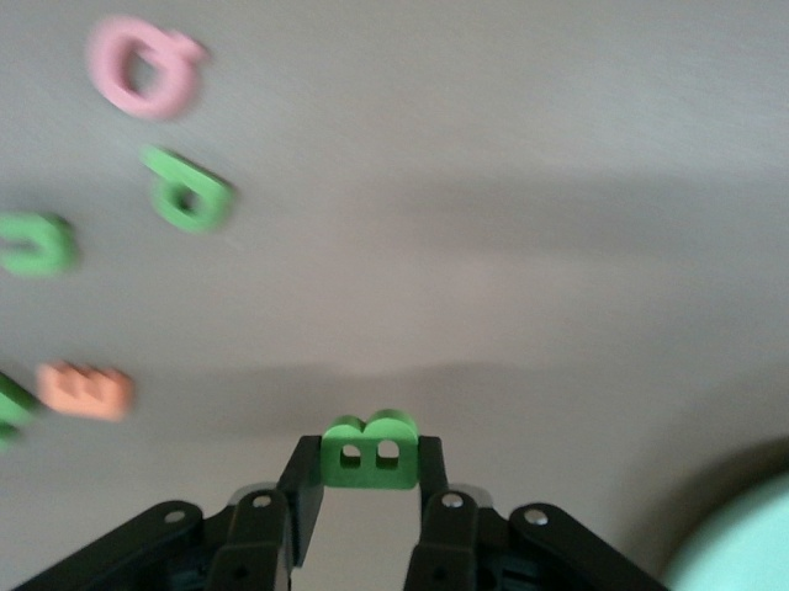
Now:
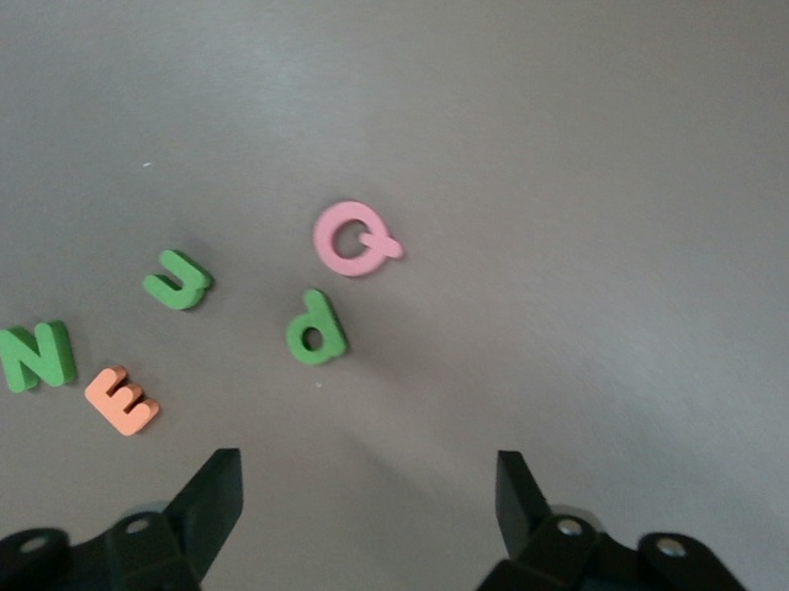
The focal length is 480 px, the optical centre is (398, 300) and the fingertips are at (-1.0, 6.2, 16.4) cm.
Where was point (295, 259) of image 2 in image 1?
[106, 134]
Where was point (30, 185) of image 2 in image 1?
out of view
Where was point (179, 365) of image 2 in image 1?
[103, 320]
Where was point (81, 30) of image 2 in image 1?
out of view
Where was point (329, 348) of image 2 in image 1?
[212, 199]
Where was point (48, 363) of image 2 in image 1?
out of view
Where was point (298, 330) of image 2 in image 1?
[169, 202]
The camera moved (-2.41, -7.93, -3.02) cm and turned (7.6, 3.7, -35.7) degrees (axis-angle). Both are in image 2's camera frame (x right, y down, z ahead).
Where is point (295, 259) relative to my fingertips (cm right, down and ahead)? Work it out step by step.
Same point in image 1: (106, 134)
Lens distortion: small
Without the rotation = (106, 134) rotated by (-7.6, -3.7, 35.7) degrees = (214, 52)
Disparity in y = 52 - 259 = -207 px
Pixels from centre = 52 - 300 = -248 px
Depth = (focal length * move down - pixels from centre * move ahead) / disparity = (480 * (-7.93) - (-248) * (-3.02)) / (-207) = (-3806.4 - 748.96) / (-207) = -4555.36 / (-207) = 22.0 cm
Right of the camera = (x - centre x) * depth / focal length = (295 - 398) * 22.0 / 480 = -4.7 cm
Down from the camera = (y - centre y) * depth / focal length = (259 - 300) * 22.0 / 480 = -1.9 cm
From the fingertips = (right, down, depth) - fingertips = (-4.7, -1.9, 22.0) - (-1.0, 6.2, 16.4) = (-3.7, -8.1, 5.6) cm
Between the fingers? no
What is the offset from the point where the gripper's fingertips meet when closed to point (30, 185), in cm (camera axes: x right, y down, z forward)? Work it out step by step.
Same point in image 1: out of view, so can't triangulate
Estimated depth ~ 22.6 cm
Right of the camera ~ -17.6 cm
Down from the camera ~ -5.5 cm
From the fingertips = (right, down, depth) - fingertips = (-17.6, -5.5, 22.6) - (-1.0, 6.2, 16.4) = (-16.6, -11.7, 6.2) cm
Between the fingers? no
